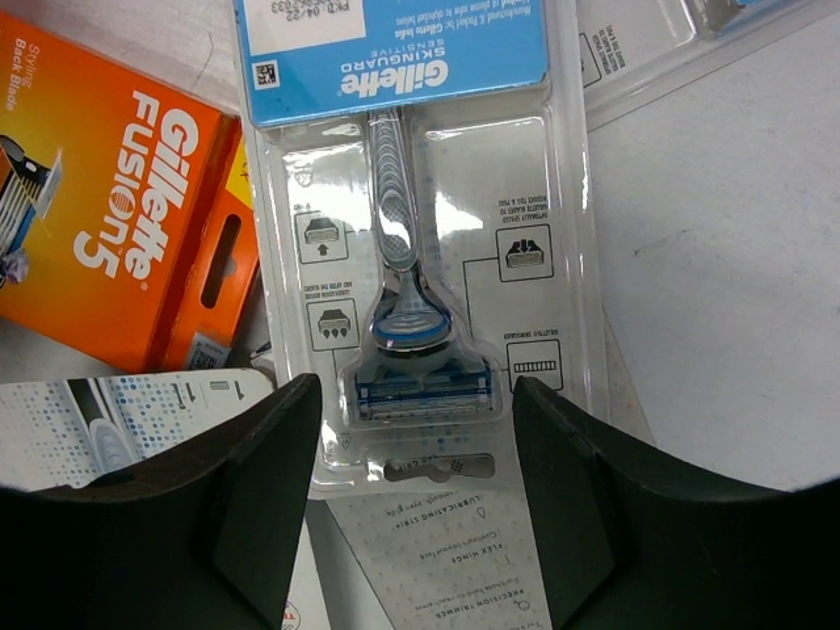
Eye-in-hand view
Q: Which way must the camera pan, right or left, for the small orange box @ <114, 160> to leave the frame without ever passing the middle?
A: right
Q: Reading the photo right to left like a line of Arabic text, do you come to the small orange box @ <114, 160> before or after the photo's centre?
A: after
